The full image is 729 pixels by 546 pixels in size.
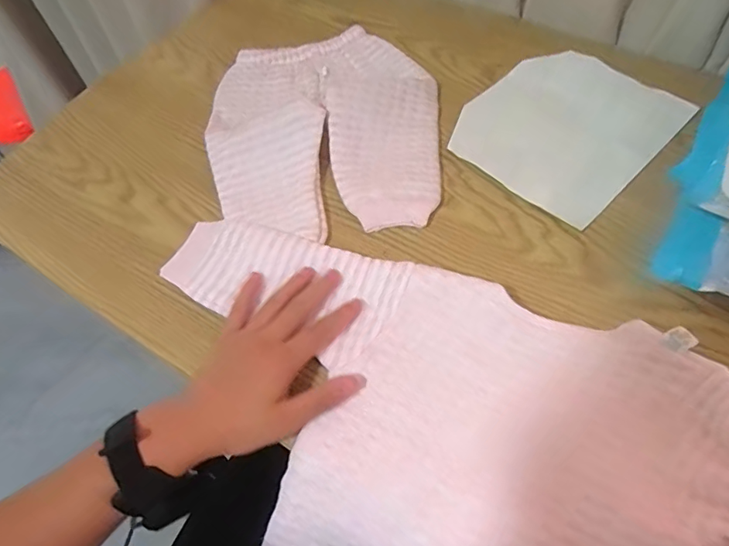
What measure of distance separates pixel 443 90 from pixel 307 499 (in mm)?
454

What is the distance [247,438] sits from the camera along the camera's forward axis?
347 millimetres

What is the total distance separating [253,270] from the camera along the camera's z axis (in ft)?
1.419

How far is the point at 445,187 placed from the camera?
489 mm

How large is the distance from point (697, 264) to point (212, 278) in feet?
1.308

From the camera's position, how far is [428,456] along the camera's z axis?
350mm

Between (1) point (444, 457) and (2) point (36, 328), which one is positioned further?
(2) point (36, 328)

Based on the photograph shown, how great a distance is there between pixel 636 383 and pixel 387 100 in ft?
1.178

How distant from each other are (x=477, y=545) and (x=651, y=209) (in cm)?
34.2

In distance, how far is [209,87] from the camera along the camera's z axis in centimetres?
62.8

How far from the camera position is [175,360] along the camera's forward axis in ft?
1.363

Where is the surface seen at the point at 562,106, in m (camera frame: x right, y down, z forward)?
(0.220, -0.186, 0.547)

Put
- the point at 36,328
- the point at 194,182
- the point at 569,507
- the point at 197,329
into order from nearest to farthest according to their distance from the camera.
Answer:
the point at 569,507 → the point at 197,329 → the point at 194,182 → the point at 36,328

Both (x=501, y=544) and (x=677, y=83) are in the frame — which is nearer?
(x=501, y=544)

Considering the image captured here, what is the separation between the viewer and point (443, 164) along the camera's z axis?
1.656 ft

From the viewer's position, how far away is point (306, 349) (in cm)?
38.1

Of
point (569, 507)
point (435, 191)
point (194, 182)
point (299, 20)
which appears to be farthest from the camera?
point (299, 20)

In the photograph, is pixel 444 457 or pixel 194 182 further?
pixel 194 182

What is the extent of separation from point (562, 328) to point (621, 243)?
127 mm

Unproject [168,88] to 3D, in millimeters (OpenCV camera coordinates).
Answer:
(-241, -227, 602)

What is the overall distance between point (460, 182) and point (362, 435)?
271 millimetres

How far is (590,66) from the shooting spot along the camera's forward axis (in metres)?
0.581

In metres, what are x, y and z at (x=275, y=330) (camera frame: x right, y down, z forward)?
(-0.071, 0.046, 0.389)
